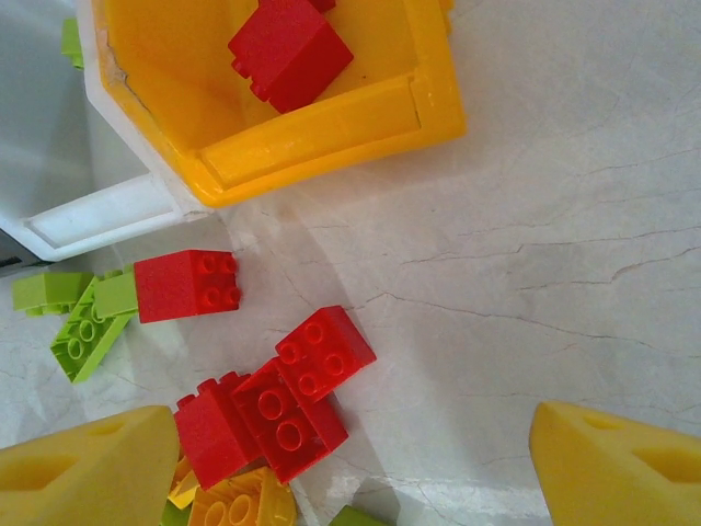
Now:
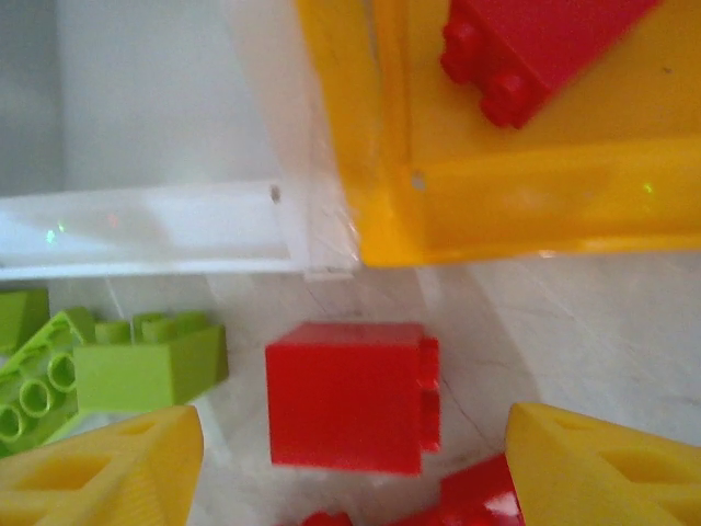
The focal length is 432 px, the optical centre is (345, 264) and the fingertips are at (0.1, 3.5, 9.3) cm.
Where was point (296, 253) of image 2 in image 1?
[174, 207]
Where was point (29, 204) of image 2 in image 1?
[64, 208]
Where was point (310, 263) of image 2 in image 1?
[181, 210]
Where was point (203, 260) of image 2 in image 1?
[141, 221]
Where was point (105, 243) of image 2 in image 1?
[99, 221]
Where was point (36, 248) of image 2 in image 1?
[73, 231]
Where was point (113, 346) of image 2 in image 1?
[109, 278]
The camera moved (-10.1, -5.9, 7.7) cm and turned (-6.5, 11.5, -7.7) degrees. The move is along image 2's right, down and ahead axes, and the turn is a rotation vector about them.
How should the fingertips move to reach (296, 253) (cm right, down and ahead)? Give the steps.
Same point in image 1: (174, 207)
Lens distortion: small
With the camera's turn undone = (174, 207) rotated by (6.5, -11.5, 7.7) degrees = (72, 115)
Disparity in x = 72 - 296 = -224 px
Pixels from centre = 72 - 345 = -273 px
Depth = (focal length * move right - pixels from centre * move ahead) / disparity = (432 * (-10.1) - (-273) * 7.7) / (-224) = (-4363.2 - (-2102.1)) / (-224) = -2261.1 / (-224) = 10.1 cm
Right of the camera = (x - centre x) * depth / focal length = (296 - 345) * 10.1 / 432 = -1.1 cm
Down from the camera = (y - centre y) * depth / focal length = (253 - 264) * 10.1 / 432 = -0.3 cm
From the fingertips = (right, down, depth) - fingertips = (-1.1, -0.3, 10.1) - (0.1, 3.5, 9.3) = (-1.2, -3.8, 0.8) cm
Between the fingers? no
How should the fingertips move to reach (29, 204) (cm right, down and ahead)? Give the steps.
Same point in image 1: (64, 208)
Lens distortion: small
With the camera's turn undone = (64, 208) rotated by (6.5, -11.5, 7.7) degrees = (-75, 90)
Disparity in y = 90 - 204 = -114 px
Pixels from centre = 90 - 264 = -174 px
Depth = (focal length * move down - pixels from centre * move ahead) / disparity = (432 * (-5.9) - (-174) * 7.7) / (-114) = (-2548.8 - (-1339.8)) / (-114) = -1209 / (-114) = 10.6 cm
Right of the camera = (x - centre x) * depth / focal length = (29 - 345) * 10.6 / 432 = -7.8 cm
Down from the camera = (y - centre y) * depth / focal length = (204 - 264) * 10.6 / 432 = -1.5 cm
From the fingertips = (right, down, depth) - fingertips = (-7.8, -1.5, 10.6) - (0.1, 3.5, 9.3) = (-7.9, -5.0, 1.3) cm
Between the fingers? no
